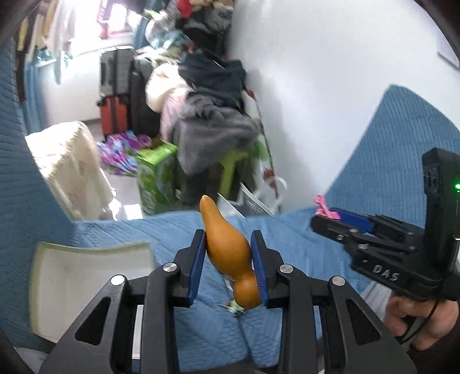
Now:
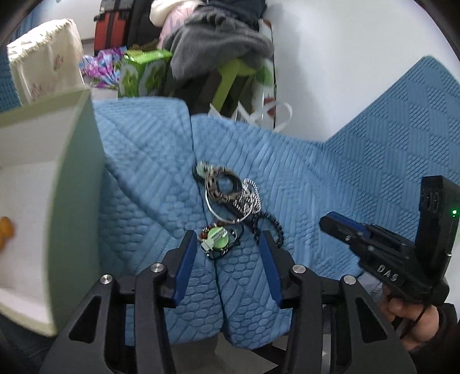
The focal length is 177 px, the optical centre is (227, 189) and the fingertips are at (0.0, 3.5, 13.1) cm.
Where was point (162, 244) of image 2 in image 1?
[205, 313]
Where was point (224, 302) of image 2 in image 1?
[247, 339]
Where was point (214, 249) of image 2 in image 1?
[237, 311]
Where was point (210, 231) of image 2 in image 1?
[233, 302]
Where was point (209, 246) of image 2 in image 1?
[233, 310]
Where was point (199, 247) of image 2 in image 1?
[228, 311]
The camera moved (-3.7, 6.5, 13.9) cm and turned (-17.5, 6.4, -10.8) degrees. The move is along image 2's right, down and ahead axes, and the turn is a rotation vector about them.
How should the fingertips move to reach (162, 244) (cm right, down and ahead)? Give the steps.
Match in image 1: (205, 313)
Lens distortion: too large to triangulate
Estimated depth ≈ 17.3 cm
Right of the camera ≈ -7.0 cm
Down from the camera ≈ 5.9 cm
From the fingertips = (right, down, depth) - fingertips = (-7.0, 5.9, 17.3) - (0.0, 3.5, 13.1) = (-7.0, 2.4, 4.2) cm
Between the fingers? no
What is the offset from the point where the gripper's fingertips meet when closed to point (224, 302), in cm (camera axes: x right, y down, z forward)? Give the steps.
Match in image 1: (247, 339)
Lens distortion: too large to triangulate
Estimated depth ≈ 16.7 cm
Right of the camera ≈ -0.3 cm
Down from the camera ≈ 12.4 cm
From the fingertips = (right, down, depth) - fingertips = (-0.3, 12.4, 16.7) - (0.0, 3.5, 13.1) = (-0.3, 8.9, 3.6) cm
Between the fingers? no
